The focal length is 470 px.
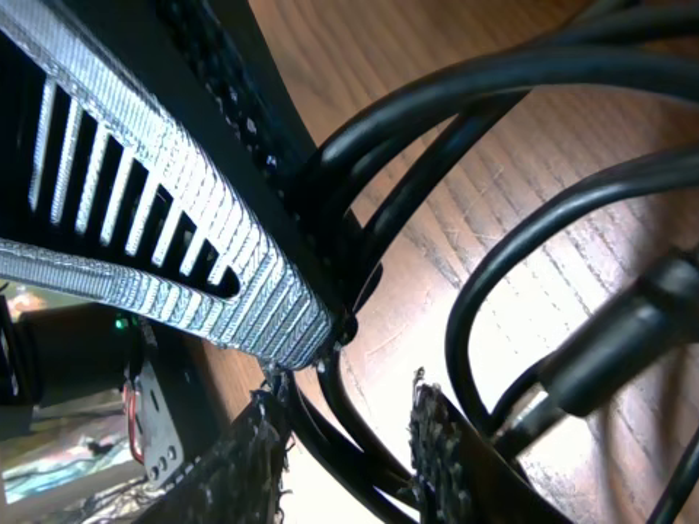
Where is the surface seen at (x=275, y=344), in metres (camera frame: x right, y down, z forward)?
(-0.011, 0.012, 0.071)

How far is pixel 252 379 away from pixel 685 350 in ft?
0.691

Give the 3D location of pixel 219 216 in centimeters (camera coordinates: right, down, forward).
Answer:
(-1.7, -0.6, 6.2)

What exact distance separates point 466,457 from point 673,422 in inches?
3.55

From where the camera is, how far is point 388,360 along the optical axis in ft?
0.640

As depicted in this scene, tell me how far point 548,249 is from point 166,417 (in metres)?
0.248

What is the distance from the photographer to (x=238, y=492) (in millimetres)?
69

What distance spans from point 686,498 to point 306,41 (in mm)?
212

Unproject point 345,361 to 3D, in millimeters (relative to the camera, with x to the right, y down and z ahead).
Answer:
(-2, 45, 213)

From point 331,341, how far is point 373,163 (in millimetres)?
28

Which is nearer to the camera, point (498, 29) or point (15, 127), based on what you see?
point (15, 127)

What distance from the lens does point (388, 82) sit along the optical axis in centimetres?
18.2

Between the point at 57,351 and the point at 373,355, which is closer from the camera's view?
the point at 373,355

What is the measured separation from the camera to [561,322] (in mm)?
144

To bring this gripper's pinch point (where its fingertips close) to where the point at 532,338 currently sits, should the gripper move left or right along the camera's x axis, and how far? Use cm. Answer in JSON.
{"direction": "right", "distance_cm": 6.1}

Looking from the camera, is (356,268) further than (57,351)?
No

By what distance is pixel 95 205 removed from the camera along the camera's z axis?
0.224 ft

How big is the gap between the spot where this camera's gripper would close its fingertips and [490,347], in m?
0.084

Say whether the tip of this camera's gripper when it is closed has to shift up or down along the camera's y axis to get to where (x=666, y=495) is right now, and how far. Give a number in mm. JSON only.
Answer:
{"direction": "down", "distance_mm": 27}

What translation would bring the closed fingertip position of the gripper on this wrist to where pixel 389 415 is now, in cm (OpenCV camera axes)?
(1.9, 3.0, 10.3)

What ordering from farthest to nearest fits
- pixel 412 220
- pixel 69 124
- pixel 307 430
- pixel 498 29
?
1. pixel 412 220
2. pixel 498 29
3. pixel 307 430
4. pixel 69 124

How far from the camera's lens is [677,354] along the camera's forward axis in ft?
0.407

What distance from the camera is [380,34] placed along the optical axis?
0.597 feet

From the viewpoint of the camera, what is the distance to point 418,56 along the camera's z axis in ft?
0.562

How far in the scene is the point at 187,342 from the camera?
0.324 m

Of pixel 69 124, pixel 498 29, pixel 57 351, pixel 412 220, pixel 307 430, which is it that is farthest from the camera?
pixel 57 351

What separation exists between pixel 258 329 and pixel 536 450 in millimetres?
123
